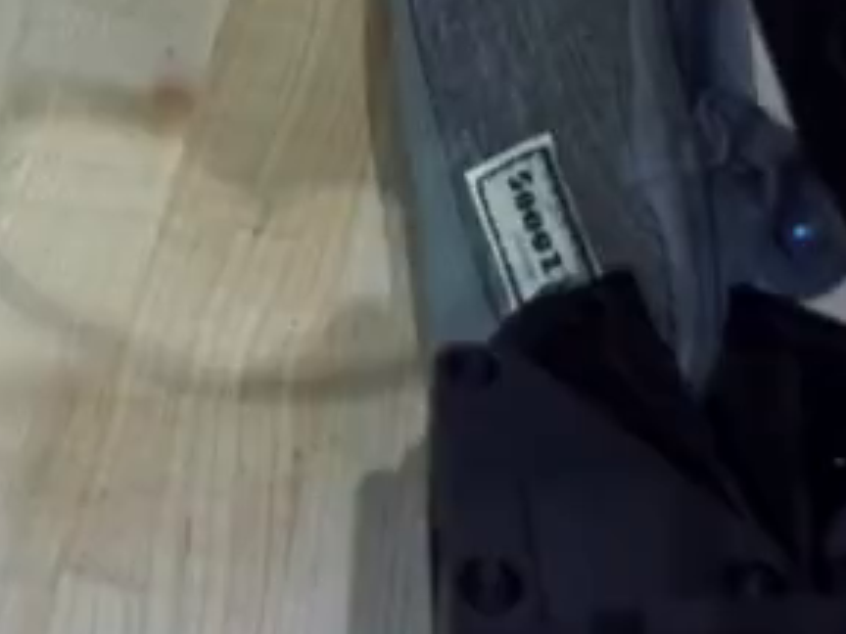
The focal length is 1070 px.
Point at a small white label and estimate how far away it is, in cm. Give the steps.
Position in the image: (518, 192)
Edges: (487, 235), (570, 206)
Apparent span = sqrt((570 - 487)^2 + (235 - 206)^2) = 88 px
True span ≈ 1.8 cm
Distance from the camera = focal length * true span / apparent span = 1070 * 1.8 / 88 = 21.9 cm
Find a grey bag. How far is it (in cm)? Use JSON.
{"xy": [603, 162], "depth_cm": 21.7}
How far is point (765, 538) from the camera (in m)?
0.131
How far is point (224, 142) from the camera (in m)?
0.269
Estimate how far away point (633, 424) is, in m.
0.151
